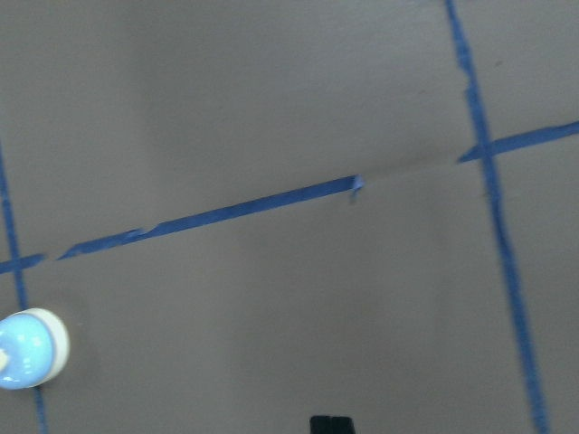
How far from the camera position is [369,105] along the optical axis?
315 millimetres

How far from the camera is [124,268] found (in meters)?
0.349

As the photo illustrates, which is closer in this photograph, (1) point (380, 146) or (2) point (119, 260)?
(1) point (380, 146)

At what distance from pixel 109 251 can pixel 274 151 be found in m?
0.163

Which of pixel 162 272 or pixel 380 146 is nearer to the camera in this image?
pixel 380 146

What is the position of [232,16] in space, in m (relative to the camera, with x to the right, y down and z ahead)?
(-0.047, -0.160, 0.335)

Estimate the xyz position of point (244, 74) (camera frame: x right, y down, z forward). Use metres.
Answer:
(-0.037, -0.112, 0.333)

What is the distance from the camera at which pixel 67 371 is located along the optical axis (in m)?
0.359

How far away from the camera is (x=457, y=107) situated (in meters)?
0.303

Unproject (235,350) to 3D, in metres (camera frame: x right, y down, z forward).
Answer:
(-0.043, 0.107, 0.331)

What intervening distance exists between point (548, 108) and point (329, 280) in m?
0.197

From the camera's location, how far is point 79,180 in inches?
14.10

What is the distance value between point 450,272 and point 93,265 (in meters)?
0.287

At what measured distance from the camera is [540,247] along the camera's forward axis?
0.960 feet

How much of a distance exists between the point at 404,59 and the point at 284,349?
0.780 feet

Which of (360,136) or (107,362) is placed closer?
(360,136)

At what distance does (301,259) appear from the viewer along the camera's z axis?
32.2 centimetres

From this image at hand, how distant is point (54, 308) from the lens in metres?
0.361

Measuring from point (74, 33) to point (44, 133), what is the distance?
91 millimetres

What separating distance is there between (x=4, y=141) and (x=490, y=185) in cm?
40.7

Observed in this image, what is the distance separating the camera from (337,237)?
31.8 centimetres
